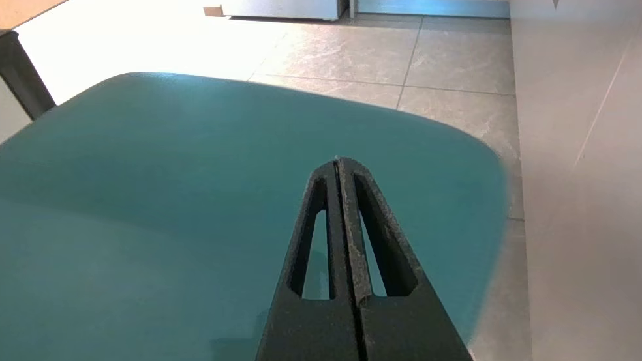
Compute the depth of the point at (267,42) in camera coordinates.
About 1936 mm.
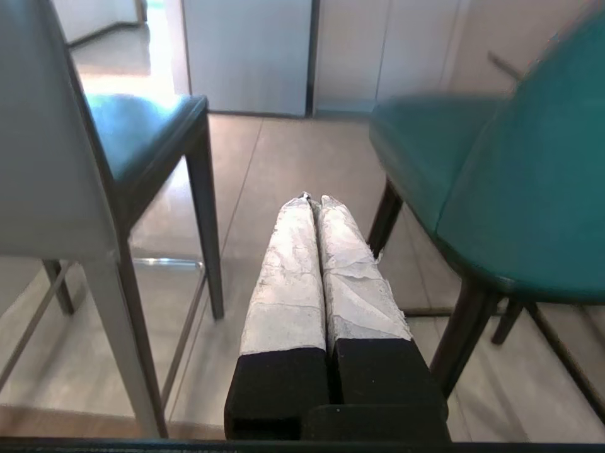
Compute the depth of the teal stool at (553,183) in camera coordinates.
About 318 mm.
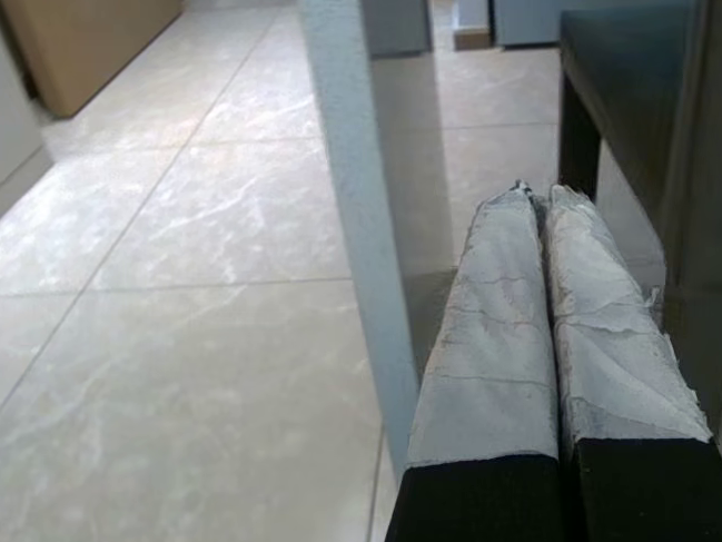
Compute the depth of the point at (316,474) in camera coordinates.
About 1006 mm.
